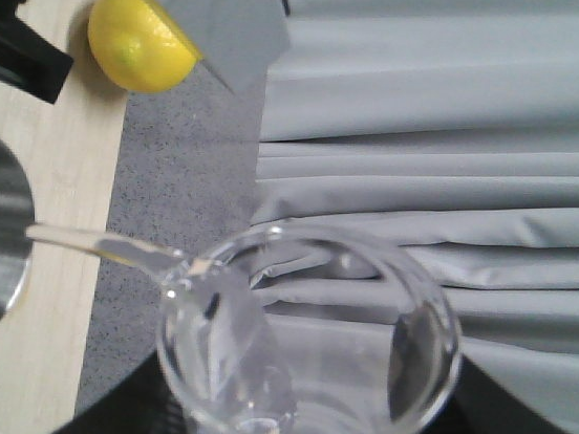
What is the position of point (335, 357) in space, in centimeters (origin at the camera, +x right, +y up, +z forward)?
(1.4, -4.2, 15.4)

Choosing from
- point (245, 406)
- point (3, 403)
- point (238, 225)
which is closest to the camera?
point (245, 406)

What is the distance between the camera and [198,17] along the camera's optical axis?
0.090 metres

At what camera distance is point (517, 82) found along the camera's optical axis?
0.639 m

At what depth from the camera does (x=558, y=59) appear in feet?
2.099

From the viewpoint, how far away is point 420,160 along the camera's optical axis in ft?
2.113

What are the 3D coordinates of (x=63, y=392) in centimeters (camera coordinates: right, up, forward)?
(-13.8, -10.7, 32.3)

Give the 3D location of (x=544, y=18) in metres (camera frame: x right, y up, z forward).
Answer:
(0.354, 0.276, 0.704)

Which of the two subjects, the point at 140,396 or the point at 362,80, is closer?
the point at 140,396

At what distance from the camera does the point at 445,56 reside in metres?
0.698

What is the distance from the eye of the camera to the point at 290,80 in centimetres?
73.1

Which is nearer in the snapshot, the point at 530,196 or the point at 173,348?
the point at 173,348

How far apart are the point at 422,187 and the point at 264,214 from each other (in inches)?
8.38

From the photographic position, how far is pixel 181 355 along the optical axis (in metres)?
0.094

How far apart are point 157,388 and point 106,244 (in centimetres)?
6.2

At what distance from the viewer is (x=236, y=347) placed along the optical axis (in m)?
0.122

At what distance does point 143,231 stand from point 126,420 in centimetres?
37.6

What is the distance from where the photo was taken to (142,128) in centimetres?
42.9

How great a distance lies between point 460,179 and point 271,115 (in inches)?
10.88

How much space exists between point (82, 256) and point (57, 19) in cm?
14.3

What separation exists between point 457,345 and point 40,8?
295mm

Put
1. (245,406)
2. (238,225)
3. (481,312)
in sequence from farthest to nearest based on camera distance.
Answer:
(238,225) → (481,312) → (245,406)
